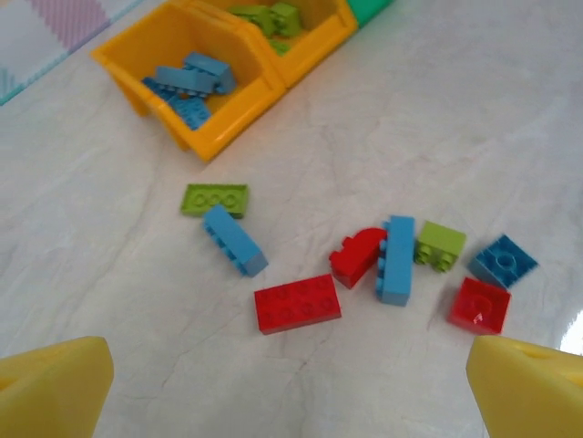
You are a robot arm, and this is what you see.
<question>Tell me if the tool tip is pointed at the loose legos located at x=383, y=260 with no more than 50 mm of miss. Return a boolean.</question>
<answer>false</answer>
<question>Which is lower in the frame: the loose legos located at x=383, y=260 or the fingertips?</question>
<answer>the fingertips</answer>
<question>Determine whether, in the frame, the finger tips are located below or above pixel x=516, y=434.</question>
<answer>above</answer>
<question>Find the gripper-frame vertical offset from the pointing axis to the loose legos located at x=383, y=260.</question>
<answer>down by 74 mm</answer>
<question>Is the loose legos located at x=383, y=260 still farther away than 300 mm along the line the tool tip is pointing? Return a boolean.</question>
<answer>false</answer>
